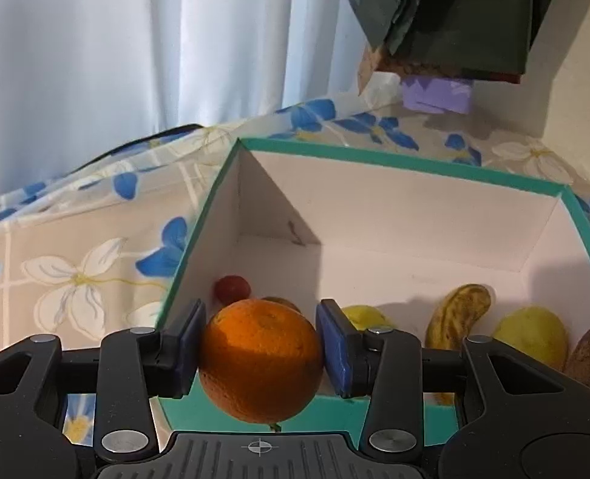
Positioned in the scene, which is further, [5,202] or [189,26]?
[189,26]

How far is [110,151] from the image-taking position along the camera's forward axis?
0.527 m

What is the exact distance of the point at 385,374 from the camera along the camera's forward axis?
8.6cm

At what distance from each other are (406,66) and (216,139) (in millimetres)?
233

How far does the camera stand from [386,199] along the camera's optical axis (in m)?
0.375

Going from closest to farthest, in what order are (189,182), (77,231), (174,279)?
(174,279), (77,231), (189,182)

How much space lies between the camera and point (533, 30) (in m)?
0.381

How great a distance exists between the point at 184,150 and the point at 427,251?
0.285 m

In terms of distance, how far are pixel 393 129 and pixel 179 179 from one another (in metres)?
0.292

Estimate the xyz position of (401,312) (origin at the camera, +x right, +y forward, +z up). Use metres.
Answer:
(0.090, 0.372, -0.062)

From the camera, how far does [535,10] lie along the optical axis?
1.202 feet

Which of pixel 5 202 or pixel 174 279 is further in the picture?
pixel 5 202

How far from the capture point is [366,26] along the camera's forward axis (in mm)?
427

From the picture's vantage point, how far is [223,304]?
1.173 ft

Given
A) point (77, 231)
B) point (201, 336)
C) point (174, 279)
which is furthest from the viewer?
point (77, 231)

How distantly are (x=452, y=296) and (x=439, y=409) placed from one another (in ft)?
0.535

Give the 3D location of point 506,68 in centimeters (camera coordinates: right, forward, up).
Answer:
(20.3, 37.4, 15.5)

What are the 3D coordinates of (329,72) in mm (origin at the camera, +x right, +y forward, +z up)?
(55, 652, 250)

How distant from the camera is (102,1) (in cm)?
40.4

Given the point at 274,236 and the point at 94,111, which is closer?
the point at 274,236

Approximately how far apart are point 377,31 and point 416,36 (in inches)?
1.66

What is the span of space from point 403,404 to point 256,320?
0.196 feet

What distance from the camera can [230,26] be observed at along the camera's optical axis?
506 millimetres
